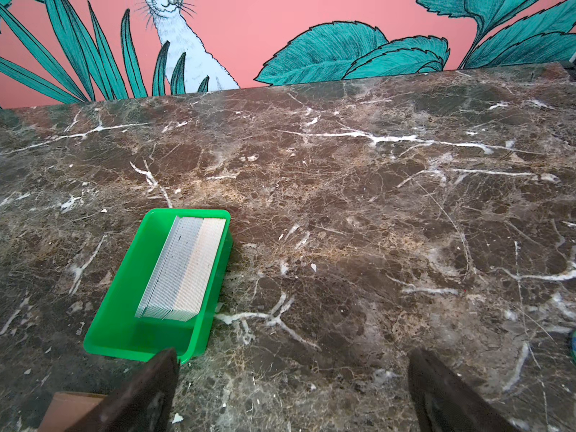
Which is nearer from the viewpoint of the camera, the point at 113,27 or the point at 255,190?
the point at 255,190

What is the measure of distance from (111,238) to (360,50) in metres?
0.464

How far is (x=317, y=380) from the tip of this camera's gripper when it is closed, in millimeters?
124

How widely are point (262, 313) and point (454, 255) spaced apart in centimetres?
19.2

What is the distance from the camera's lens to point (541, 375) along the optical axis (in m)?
0.173

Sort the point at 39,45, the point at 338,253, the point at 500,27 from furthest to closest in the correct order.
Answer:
the point at 39,45 → the point at 500,27 → the point at 338,253

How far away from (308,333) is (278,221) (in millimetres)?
118

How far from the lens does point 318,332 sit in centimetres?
21.0

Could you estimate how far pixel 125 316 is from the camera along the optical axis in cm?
22.2

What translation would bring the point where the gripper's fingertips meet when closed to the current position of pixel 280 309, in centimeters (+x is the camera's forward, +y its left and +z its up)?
(13.3, 0.7, -2.9)

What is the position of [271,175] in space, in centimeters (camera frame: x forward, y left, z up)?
(32.0, 2.1, 4.8)

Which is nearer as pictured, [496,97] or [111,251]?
[111,251]

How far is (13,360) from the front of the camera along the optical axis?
0.770 ft

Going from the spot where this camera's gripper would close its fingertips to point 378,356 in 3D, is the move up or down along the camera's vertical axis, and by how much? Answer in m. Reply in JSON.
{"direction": "down", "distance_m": 0.055}

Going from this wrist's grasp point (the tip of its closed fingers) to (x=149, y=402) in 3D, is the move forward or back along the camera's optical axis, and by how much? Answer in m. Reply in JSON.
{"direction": "back", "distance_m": 0.019}

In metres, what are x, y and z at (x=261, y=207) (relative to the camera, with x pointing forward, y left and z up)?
(0.294, 0.032, 0.008)

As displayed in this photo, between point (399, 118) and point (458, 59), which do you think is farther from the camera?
point (458, 59)

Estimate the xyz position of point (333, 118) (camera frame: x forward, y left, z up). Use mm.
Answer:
(367, -68, 136)

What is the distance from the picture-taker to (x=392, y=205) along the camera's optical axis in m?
0.270

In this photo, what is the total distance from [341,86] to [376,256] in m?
0.292

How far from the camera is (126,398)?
0.217ft

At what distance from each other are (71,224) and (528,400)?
499 millimetres

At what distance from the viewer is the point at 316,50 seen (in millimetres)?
428

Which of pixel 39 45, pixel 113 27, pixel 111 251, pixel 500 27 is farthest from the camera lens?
pixel 39 45

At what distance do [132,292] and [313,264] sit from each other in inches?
6.95

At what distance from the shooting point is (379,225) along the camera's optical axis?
0.259 m

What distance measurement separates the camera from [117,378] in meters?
0.213
